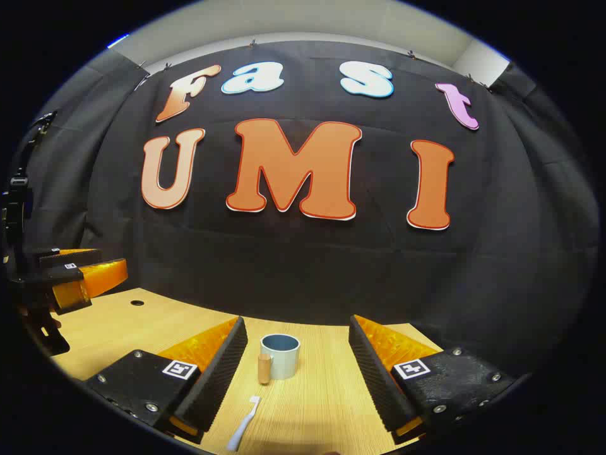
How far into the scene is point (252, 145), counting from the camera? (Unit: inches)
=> 21.5
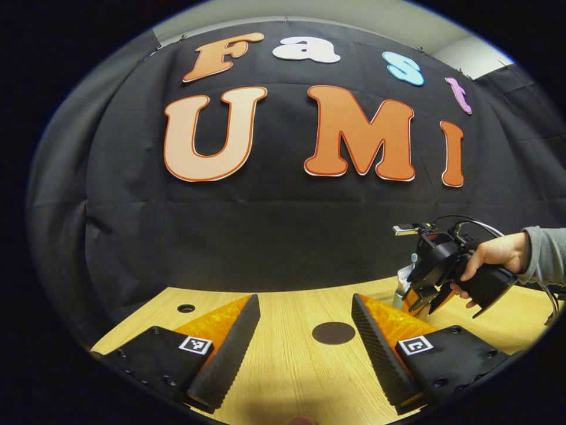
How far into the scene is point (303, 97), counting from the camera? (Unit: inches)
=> 17.5
